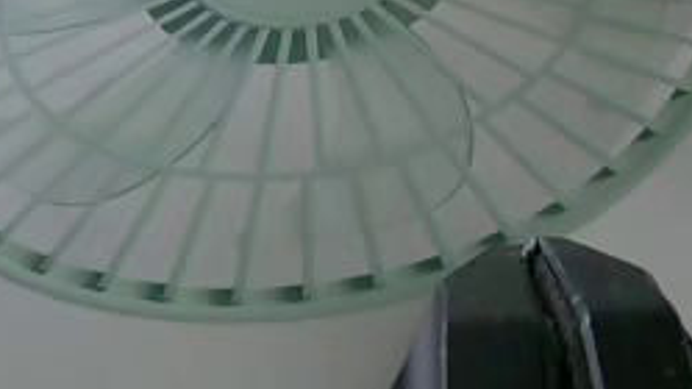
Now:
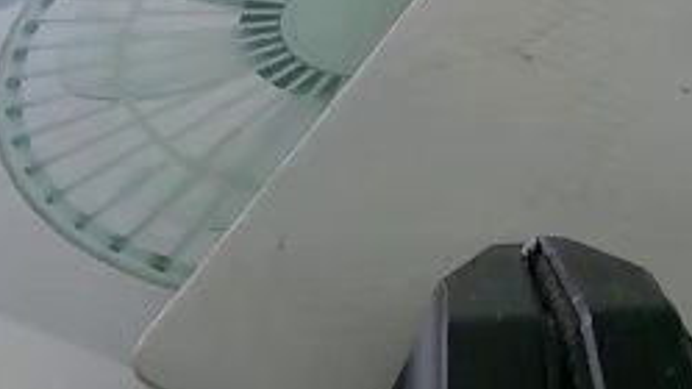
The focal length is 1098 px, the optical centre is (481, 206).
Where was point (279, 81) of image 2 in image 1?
[169, 24]
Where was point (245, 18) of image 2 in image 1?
out of view
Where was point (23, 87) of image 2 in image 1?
out of view
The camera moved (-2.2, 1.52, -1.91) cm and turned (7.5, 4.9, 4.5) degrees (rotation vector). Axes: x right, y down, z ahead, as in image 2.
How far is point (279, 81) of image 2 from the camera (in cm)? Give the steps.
Same point in image 1: (169, 24)
Lens distortion: small
Without the rotation = (169, 24) rotated by (-7.5, -4.9, -4.5) degrees = (61, 195)
Parallax in x = 61 - 279 = -218 px
Pixels from centre = 61 - 481 = -420 px
Depth = (focal length · move right - pixels from centre · move ahead) / parallax = (1098 · (-2.2) - (-420) · (-1.91)) / (-218) = (-2415.6 - 802.2) / (-218) = -3217.8 / (-218) = 14.8 cm
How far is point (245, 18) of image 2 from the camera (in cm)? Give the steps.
Same point in image 1: out of view, so can't triangulate
Depth ≈ 15.7 cm
